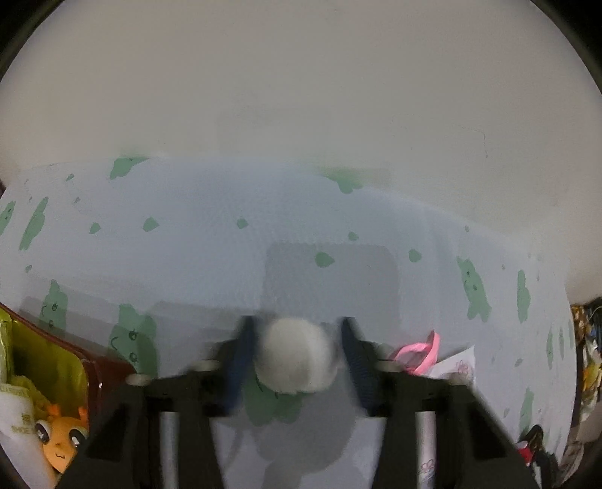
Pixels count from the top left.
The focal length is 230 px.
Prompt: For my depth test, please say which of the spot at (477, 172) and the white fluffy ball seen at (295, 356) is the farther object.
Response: The spot at (477, 172).

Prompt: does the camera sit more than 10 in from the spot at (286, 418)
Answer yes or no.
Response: No.

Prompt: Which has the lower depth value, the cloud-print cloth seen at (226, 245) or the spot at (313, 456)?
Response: The spot at (313, 456).

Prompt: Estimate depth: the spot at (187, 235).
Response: Approximately 6.0 in.

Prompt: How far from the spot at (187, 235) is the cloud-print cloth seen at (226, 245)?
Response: Approximately 1.2 in.

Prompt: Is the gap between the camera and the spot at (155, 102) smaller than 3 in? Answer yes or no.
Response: No.

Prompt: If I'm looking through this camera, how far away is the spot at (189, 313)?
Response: Approximately 5.1 in.

